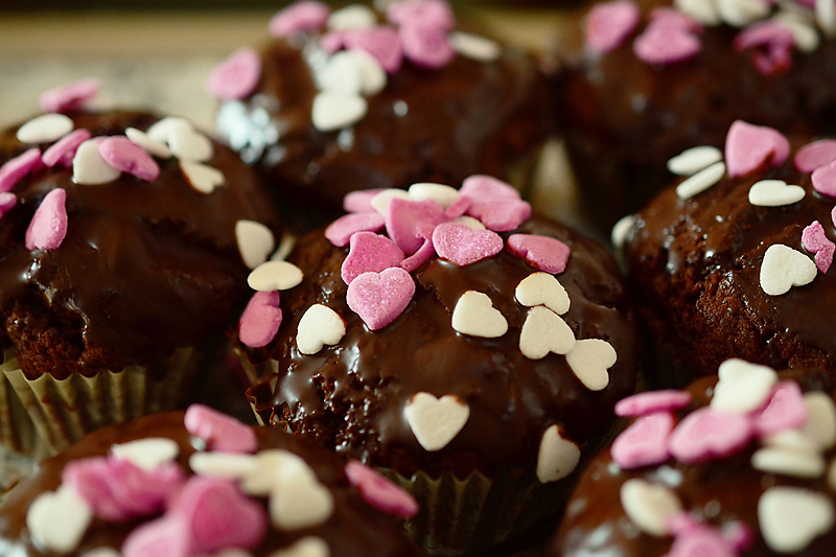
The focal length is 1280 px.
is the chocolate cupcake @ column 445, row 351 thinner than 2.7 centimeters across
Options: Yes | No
No

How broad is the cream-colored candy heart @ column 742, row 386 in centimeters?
1.0 centimeters.

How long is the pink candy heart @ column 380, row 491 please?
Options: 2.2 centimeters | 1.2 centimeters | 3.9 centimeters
1.2 centimeters

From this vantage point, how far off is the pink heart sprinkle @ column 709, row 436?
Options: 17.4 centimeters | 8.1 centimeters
17.4 centimeters

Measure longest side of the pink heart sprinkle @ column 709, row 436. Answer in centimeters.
1.2 centimeters.

